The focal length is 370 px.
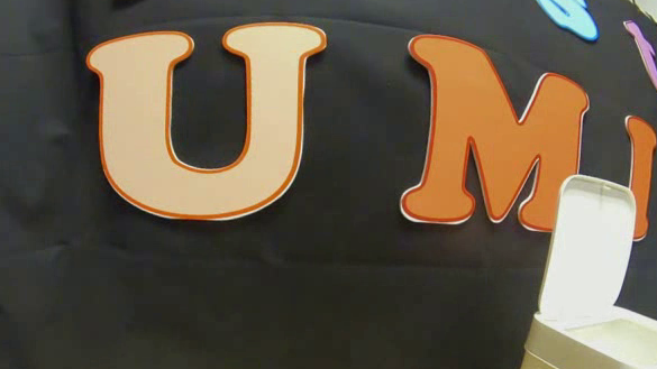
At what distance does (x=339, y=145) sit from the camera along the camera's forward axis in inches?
18.53

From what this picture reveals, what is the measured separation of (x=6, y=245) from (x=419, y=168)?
1.915 feet

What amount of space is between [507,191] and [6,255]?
0.733 m

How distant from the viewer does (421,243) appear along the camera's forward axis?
1.614ft

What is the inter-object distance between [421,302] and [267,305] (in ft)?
0.752

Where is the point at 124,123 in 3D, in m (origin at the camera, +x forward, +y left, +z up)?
(0.424, 0.263, 0.107)

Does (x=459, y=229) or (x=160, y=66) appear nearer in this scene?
(x=160, y=66)

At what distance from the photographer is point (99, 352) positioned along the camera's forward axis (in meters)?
0.415

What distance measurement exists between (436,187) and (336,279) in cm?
20.2

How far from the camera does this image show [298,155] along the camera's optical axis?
1.499 ft

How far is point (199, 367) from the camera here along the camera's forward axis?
449 millimetres

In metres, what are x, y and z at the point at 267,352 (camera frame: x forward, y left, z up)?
(0.467, 0.082, -0.279)

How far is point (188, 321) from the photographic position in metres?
0.444

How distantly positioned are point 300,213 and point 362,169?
0.105 metres

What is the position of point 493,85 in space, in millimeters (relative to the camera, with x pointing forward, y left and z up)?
(501, -260, 185)

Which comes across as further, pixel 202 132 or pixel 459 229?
pixel 459 229

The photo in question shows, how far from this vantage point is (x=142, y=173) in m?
0.426

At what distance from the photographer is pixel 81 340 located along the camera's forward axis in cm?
40.3

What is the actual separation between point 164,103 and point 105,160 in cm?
12.0

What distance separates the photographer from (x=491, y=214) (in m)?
0.508

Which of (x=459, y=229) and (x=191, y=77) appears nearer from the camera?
(x=191, y=77)
